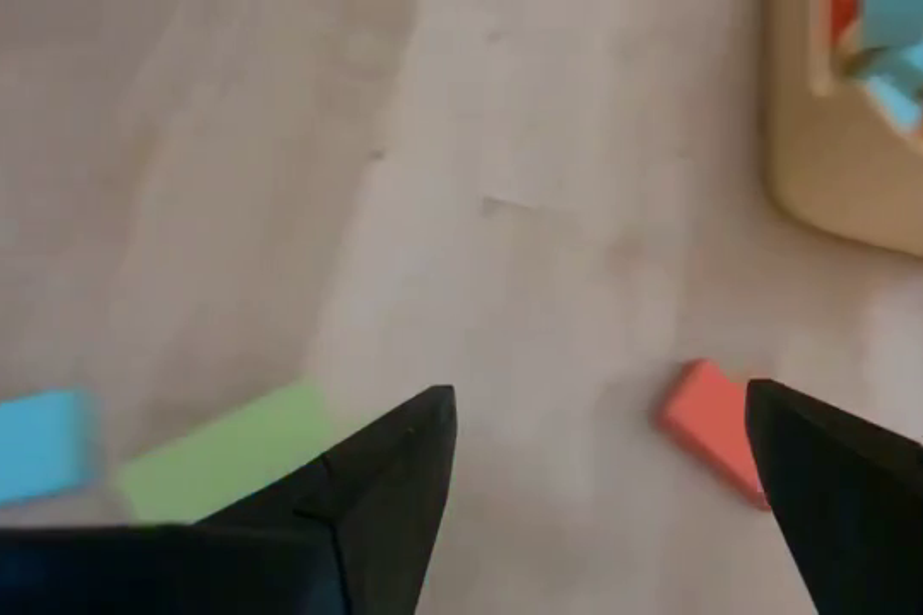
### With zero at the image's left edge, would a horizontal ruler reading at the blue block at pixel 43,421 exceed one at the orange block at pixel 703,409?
no

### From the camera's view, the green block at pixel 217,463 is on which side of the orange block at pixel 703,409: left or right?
left

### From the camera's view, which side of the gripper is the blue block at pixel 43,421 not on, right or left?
right

